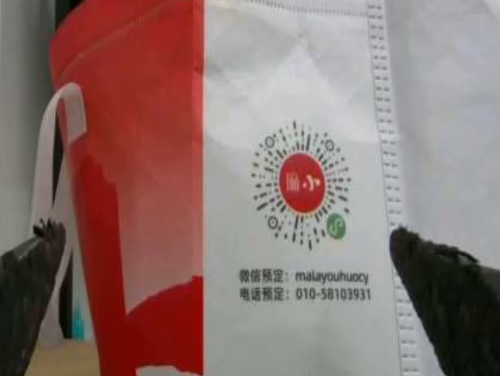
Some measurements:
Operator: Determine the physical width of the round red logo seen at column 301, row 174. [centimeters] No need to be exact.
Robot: Roughly 2 centimeters
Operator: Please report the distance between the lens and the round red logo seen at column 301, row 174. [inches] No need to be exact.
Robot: Roughly 7 inches
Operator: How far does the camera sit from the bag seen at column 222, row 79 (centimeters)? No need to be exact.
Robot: Roughly 19 centimeters
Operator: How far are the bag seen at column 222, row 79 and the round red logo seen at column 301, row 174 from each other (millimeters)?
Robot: Roughly 52 millimeters
